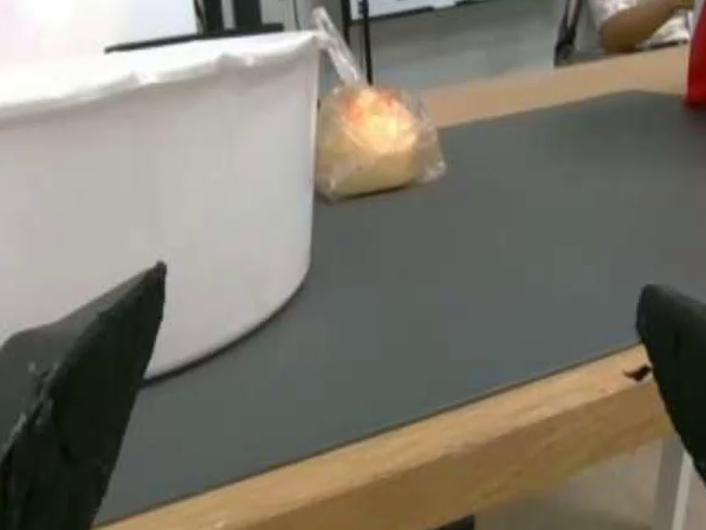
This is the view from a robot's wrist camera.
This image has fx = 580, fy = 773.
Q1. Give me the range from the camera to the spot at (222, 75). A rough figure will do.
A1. 23 cm

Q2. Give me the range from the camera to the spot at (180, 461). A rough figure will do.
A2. 21 cm

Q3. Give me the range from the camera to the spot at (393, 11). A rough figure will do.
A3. 294 cm

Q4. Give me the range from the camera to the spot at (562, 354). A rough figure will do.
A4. 24 cm

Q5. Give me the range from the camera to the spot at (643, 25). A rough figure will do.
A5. 194 cm

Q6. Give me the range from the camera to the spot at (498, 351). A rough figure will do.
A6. 24 cm

